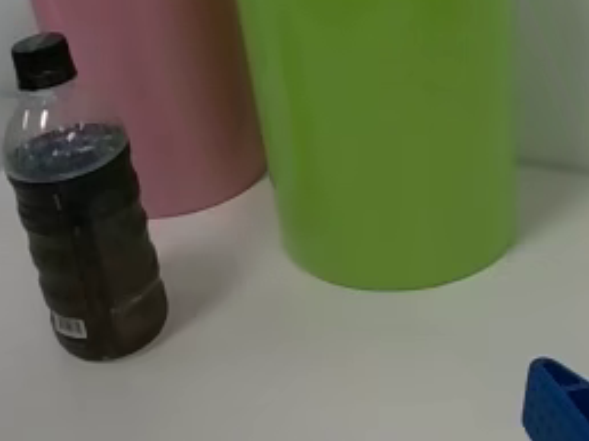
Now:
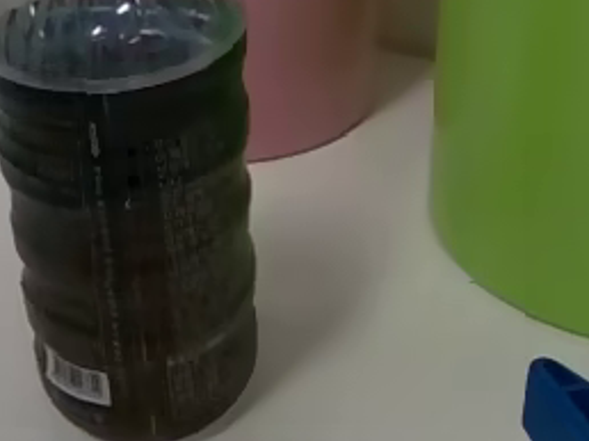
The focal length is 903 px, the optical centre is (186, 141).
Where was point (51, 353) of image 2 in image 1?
[56, 315]
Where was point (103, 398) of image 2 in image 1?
[83, 334]
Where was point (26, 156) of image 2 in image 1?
[31, 213]
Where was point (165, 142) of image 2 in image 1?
[91, 200]
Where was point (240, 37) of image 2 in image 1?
[125, 146]
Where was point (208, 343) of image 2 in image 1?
[132, 301]
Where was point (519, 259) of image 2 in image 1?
[312, 250]
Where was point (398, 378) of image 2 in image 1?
[245, 319]
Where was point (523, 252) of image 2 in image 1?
[312, 245]
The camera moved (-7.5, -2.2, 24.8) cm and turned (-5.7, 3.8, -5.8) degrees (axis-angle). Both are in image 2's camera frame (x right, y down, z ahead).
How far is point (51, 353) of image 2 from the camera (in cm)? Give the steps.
Match in image 1: (56, 315)
Lens distortion: small
Without the rotation = (56, 315) rotated by (5.7, -3.8, 5.8) degrees = (-16, 208)
Shift in y = 208 - 353 = -145 px
Pixels from centre = 208 - 141 = 67 px
Depth = (focal length * move down - pixels from centre * move ahead) / shift = (903 * (-2.2) - 67 * 24.8) / (-145) = (-1986.6 - 1661.6) / (-145) = -3648.2 / (-145) = 25.2 cm
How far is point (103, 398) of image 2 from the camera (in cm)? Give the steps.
Match in image 1: (83, 334)
Lens distortion: small
Without the rotation = (83, 334) rotated by (5.7, -3.8, 5.8) degrees = (9, 229)
Shift in y = 229 - 398 = -169 px
Pixels from centre = 229 - 141 = 88 px
Depth = (focal length * move down - pixels from centre * move ahead) / shift = (903 * (-2.2) - 88 * 24.8) / (-169) = (-1986.6 - 2182.4) / (-169) = -4169 / (-169) = 24.7 cm
